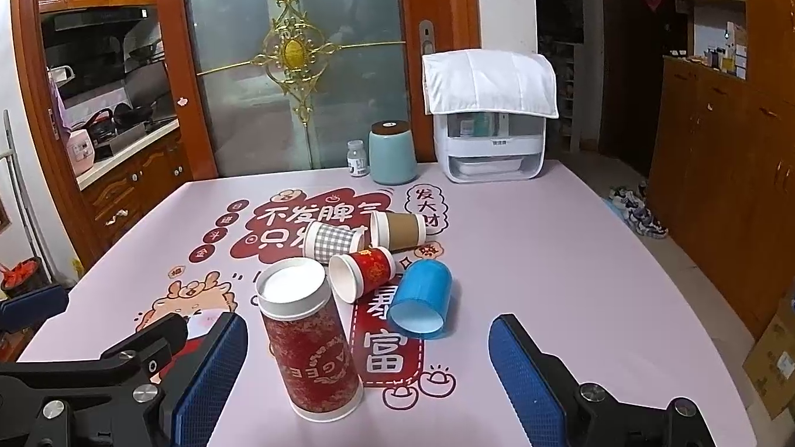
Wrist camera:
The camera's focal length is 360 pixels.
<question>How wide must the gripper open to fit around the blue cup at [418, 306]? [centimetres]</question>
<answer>6.8 cm.</answer>
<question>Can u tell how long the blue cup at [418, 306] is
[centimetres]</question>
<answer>10.8 cm.</answer>
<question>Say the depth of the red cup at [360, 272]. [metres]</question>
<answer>0.494 m.</answer>
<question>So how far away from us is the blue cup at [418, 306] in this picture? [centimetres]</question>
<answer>43.5 cm.</answer>
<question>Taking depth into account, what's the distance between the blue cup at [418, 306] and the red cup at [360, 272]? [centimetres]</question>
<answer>10.0 cm.</answer>
